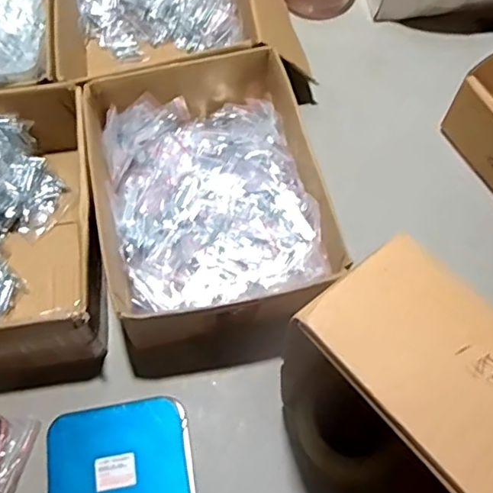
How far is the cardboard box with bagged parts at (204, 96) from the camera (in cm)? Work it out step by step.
Opposite edges: (187, 60), (249, 361)
True span ≈ 36.7 cm
Span in the image = √((249 - 187)² + (361 - 60)²) = 307 px
Focal length ≈ 570 px
Distance from the camera = focal length × true span / span in the image = 570 × 36.7 / 307 = 68.1 cm
